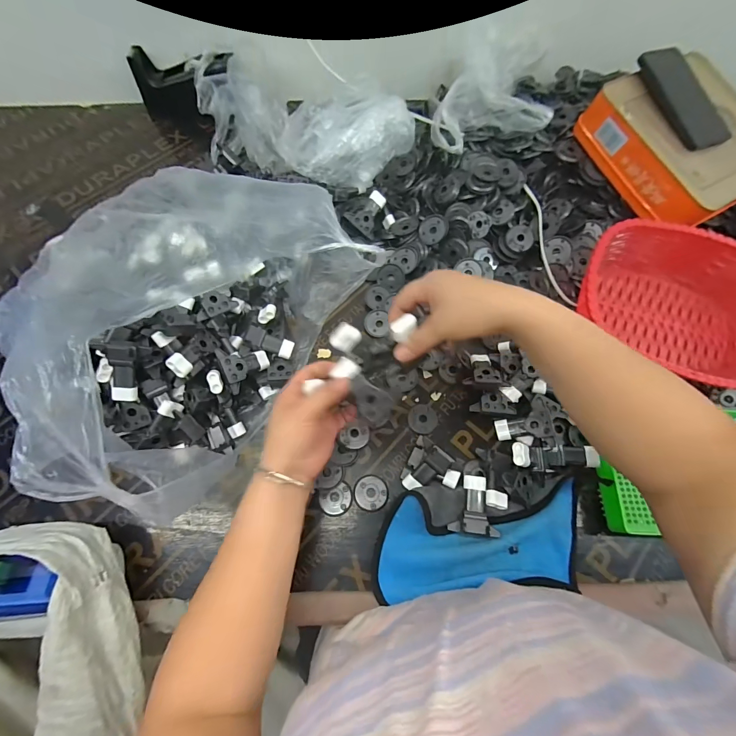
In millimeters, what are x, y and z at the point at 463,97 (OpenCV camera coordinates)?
(147, -415, 536)

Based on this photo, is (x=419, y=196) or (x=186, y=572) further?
(x=419, y=196)

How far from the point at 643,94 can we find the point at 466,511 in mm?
642

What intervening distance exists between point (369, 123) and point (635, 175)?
15.37 inches

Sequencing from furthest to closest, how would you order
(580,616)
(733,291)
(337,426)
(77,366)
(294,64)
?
(294,64) → (733,291) → (337,426) → (77,366) → (580,616)

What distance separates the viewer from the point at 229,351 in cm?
44.8

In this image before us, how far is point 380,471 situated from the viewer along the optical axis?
1.427ft

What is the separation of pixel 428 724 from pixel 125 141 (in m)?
0.962

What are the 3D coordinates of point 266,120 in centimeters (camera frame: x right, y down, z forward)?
(-16.0, -39.2, 55.3)

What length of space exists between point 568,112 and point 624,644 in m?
0.733

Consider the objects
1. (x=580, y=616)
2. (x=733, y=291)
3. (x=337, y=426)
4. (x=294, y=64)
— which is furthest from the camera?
(x=294, y=64)

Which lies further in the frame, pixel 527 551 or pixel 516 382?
pixel 516 382

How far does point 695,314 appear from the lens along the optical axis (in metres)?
0.501

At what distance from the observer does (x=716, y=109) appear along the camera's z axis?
0.514m

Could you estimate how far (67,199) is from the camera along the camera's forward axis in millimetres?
626

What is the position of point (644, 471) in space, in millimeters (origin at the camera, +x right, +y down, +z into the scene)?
(211, 79, 266)

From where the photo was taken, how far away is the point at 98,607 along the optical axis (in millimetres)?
325

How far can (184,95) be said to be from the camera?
2.235 ft

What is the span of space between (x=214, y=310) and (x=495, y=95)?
504mm

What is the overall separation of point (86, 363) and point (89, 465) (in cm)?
7.7

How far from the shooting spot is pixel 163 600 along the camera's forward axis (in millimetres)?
374

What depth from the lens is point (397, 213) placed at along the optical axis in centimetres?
56.7

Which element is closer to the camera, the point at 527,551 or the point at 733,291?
the point at 527,551
